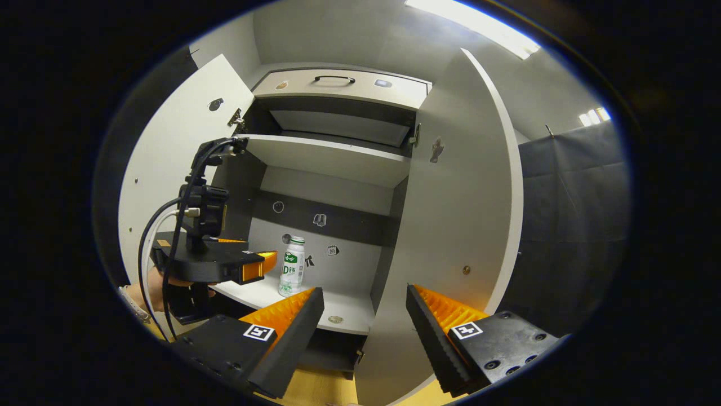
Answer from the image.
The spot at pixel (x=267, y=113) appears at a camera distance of 49.9cm.
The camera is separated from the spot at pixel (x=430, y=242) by 20.3cm.
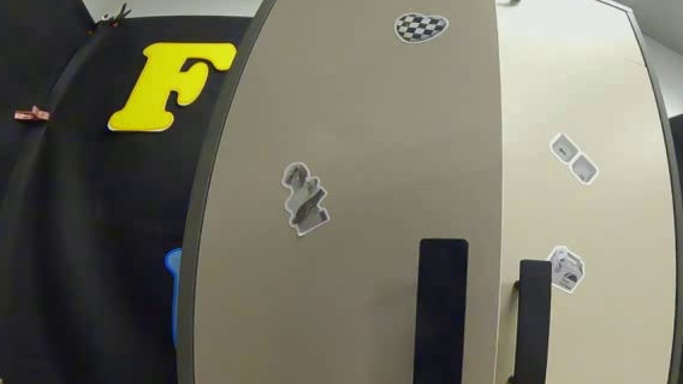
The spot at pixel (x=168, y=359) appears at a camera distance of 71.6cm.
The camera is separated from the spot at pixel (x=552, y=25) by 45.1cm.
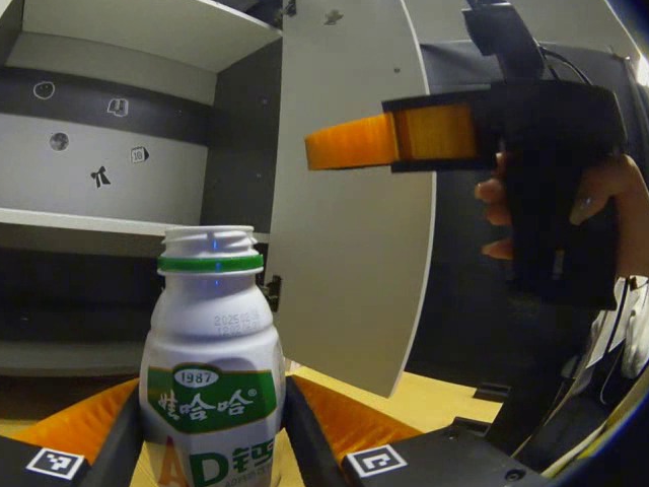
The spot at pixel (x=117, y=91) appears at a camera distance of 50.2cm.
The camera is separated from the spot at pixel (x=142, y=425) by 9.9cm.
